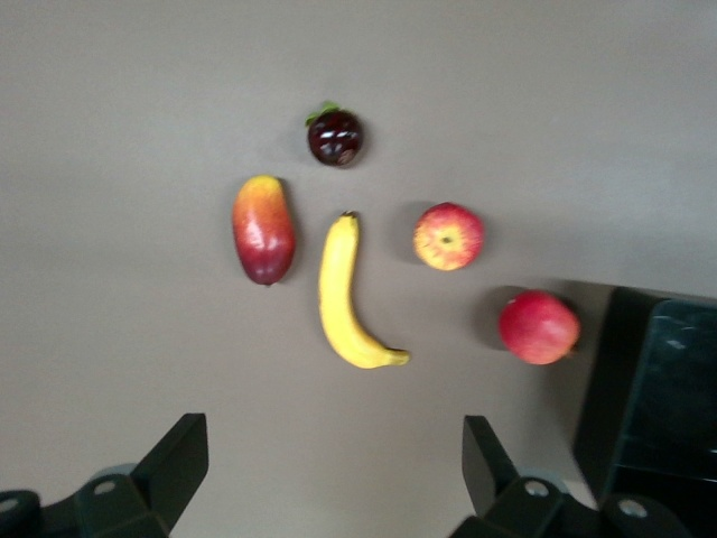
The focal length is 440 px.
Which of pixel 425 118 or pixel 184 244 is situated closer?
pixel 425 118

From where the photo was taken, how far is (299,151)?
50.2 centimetres

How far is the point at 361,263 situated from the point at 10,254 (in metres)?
0.457

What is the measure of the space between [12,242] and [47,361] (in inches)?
6.44

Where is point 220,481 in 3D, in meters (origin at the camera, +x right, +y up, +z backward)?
(-0.196, -0.287, -0.596)

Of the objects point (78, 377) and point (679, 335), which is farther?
point (78, 377)

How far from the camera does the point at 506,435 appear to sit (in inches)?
21.45

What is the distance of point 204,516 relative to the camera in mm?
610

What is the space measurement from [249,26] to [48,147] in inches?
11.39

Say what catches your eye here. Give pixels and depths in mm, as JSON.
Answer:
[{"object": "apple", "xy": [448, 235], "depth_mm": 440}, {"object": "banana", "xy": [342, 296], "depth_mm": 495}]

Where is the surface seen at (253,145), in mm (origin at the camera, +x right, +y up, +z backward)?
(-126, 150, -505)

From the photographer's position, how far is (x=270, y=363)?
556 millimetres

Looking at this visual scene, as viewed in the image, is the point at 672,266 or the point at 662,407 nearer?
the point at 672,266

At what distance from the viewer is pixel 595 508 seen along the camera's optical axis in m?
0.505

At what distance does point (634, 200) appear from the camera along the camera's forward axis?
47.7 cm

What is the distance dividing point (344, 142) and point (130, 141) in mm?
269

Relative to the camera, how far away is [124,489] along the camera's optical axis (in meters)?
0.104

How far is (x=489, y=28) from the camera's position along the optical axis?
18.06 inches
